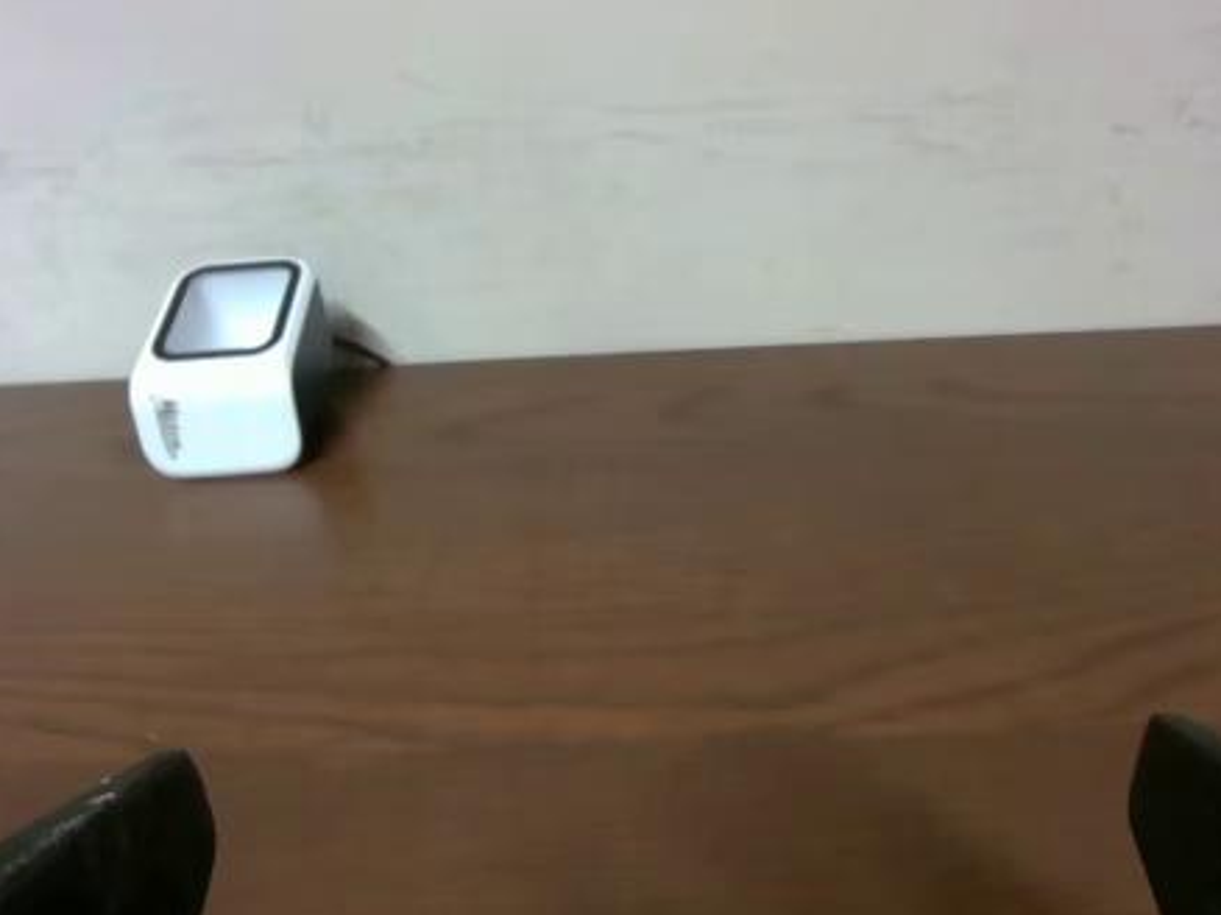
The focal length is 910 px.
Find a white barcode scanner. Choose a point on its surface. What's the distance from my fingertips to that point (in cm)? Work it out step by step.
Where the fingertips would meet: at (647, 819), depth ≈ 9.5 cm
White barcode scanner: at (241, 350), depth ≈ 48.3 cm
Forward = object depth − fingertip depth = 48.3 − 9.5 = 38.8 cm
Right of the fingertips ≈ -21.9 cm
Down from the fingertips ≈ -10.8 cm
Straight-line distance = √(forward² + right² + down²) = √(38.8² + (-21.9)² + (-10.8)²) = 45.8 cm
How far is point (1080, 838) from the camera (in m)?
0.276
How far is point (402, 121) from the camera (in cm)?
54.3
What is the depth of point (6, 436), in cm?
56.0
